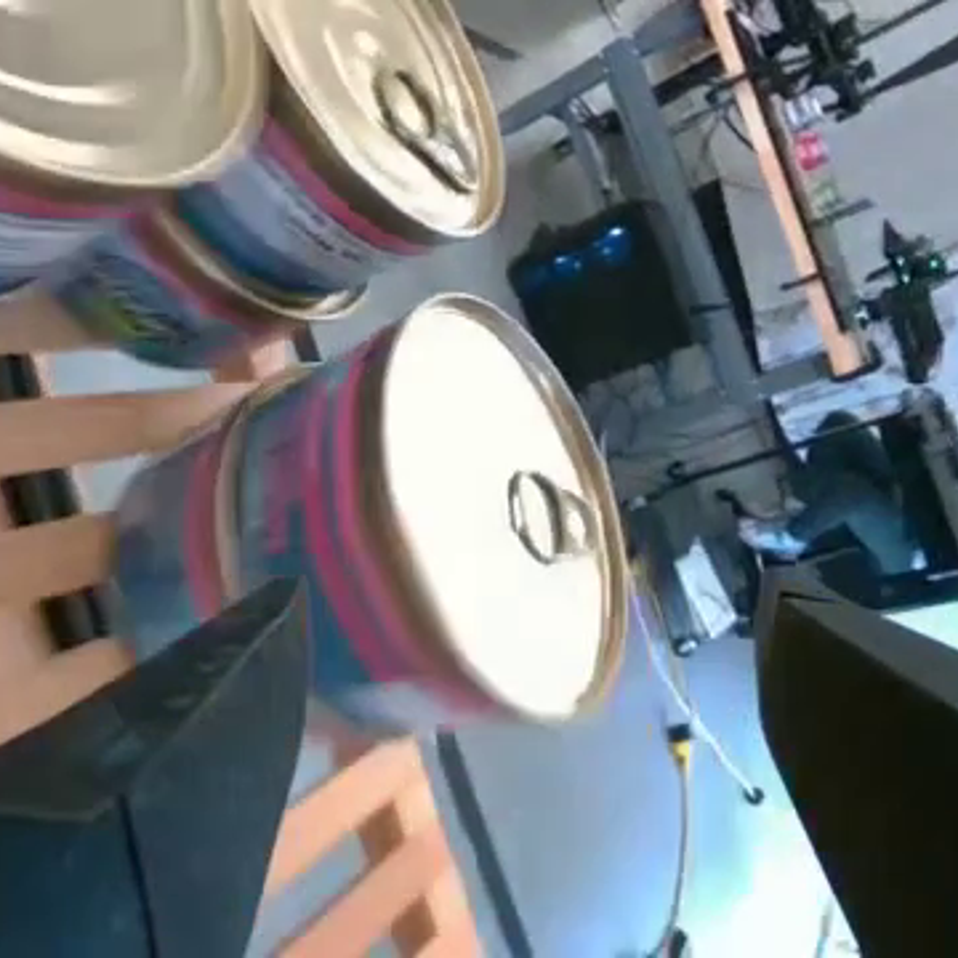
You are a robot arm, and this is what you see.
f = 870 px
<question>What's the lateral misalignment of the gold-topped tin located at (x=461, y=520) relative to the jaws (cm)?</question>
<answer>left by 0.5 cm</answer>
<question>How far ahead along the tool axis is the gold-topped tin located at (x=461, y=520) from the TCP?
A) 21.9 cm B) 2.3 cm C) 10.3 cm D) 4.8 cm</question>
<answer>D</answer>
